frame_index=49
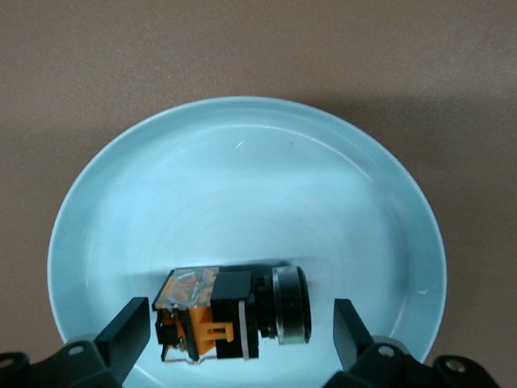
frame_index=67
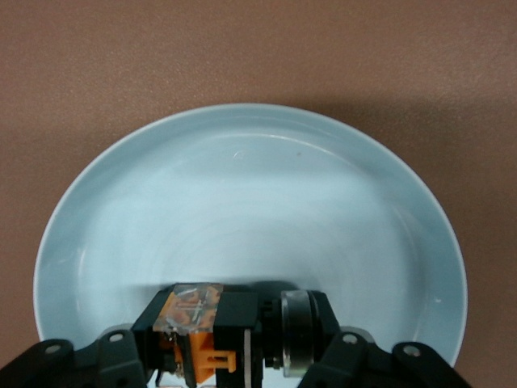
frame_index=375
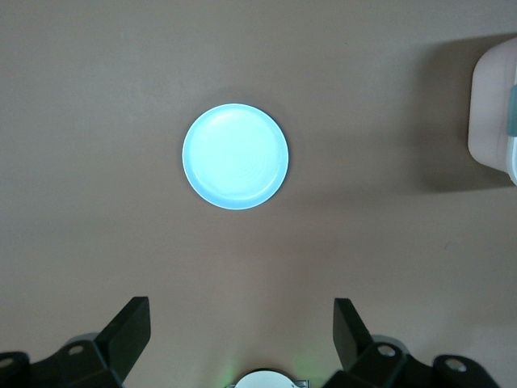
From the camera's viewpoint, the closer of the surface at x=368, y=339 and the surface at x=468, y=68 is the surface at x=368, y=339.
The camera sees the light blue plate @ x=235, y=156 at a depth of 56.0 centimetres.
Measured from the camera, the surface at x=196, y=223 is 60.0 centimetres away.
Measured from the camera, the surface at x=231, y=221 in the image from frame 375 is 59.8 centimetres away.
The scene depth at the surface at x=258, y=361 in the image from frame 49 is 17.3 centimetres.
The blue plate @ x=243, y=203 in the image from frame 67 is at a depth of 13.8 centimetres.
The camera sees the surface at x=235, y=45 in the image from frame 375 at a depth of 51.6 centimetres.
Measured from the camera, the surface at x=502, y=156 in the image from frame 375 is 44.3 centimetres away.
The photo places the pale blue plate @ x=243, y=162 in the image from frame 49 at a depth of 14.5 centimetres.
